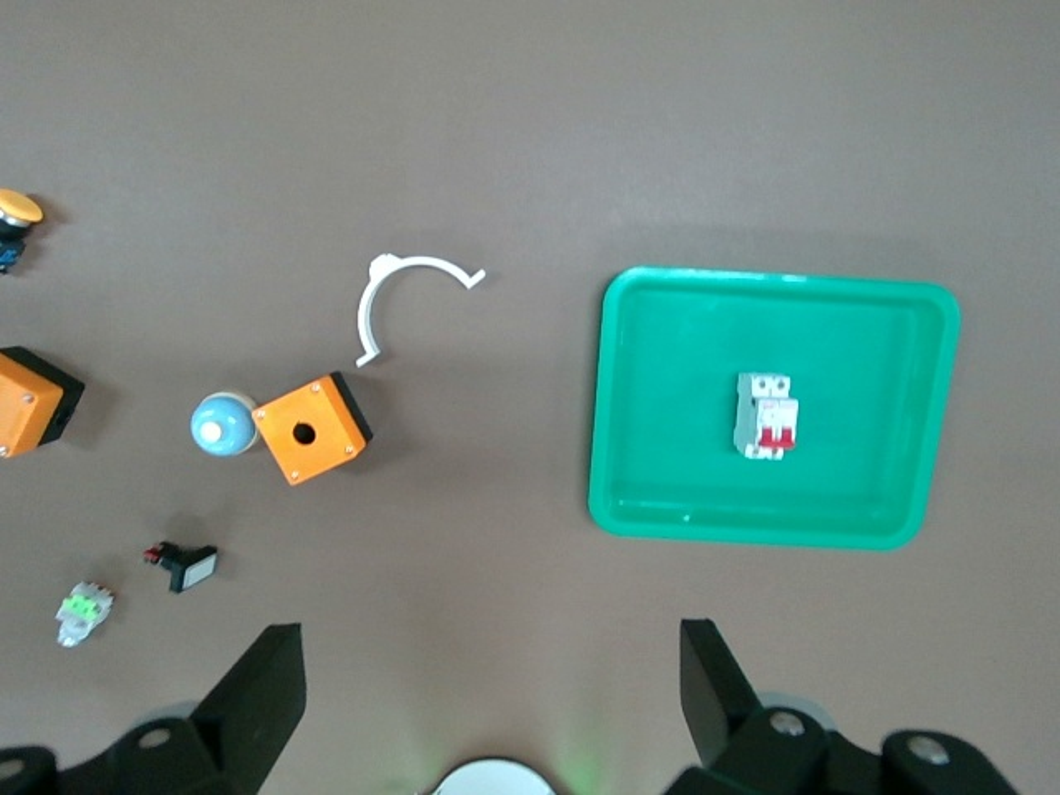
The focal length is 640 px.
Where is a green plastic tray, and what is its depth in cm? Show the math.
Pixel: (867, 348)
Edge pixels: (596, 398), (942, 420)
Apparent size = √((942 − 596)² + (420 − 398)²) = 347 px
Real size ≈ 32.7 cm
Depth = focal length × real size ÷ apparent size = 640 × 32.7 ÷ 347 = 60.3 cm
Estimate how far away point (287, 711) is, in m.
0.140
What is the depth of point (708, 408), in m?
0.636
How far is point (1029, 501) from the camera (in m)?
0.649
